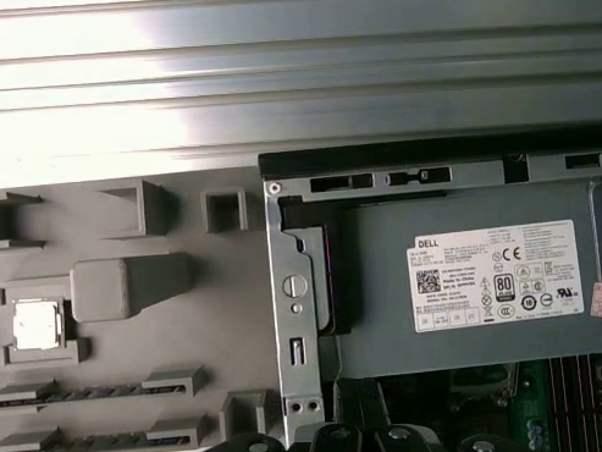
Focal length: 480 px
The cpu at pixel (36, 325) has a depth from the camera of 361 mm.
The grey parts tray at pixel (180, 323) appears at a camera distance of 370 mm.
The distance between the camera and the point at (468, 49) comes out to 375 mm.
